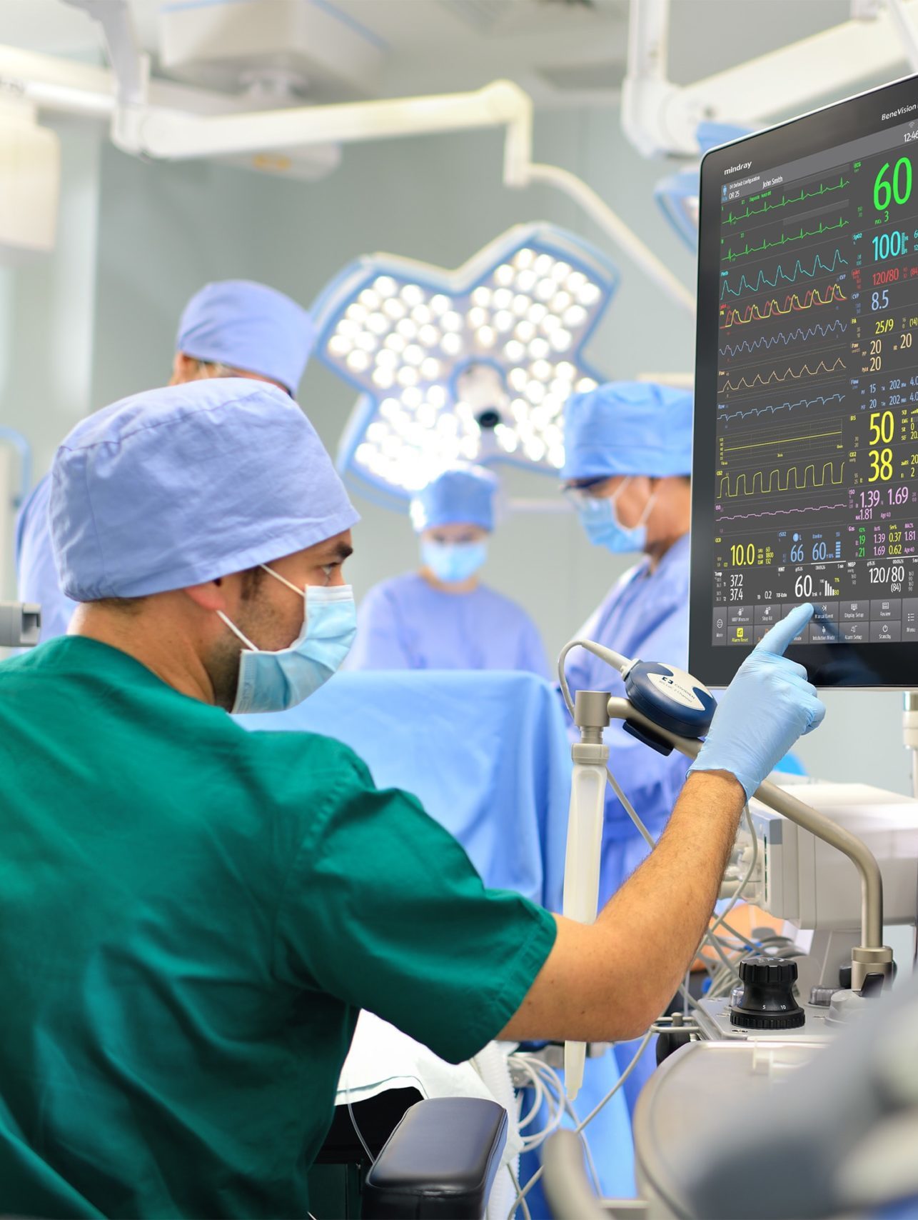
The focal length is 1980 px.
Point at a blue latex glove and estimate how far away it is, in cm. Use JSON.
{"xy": [762, 709], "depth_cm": 156.2}
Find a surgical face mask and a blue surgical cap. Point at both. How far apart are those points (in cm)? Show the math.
Surgical face mask: pixel (301, 654), depth ≈ 166.5 cm
Blue surgical cap: pixel (188, 489), depth ≈ 156.3 cm
Gap in the image plane ≈ 15.5 cm
Depth gap = 166.5 - 156.3 = 10.2 cm
Distance = sqrt(gap in the image plane^2 + depth gap^2) = sqrt(15.5^2 + 10.2^2) = 18.6 cm
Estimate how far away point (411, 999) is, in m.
1.379
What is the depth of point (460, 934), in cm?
140.0
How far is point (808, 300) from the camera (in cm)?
167.7
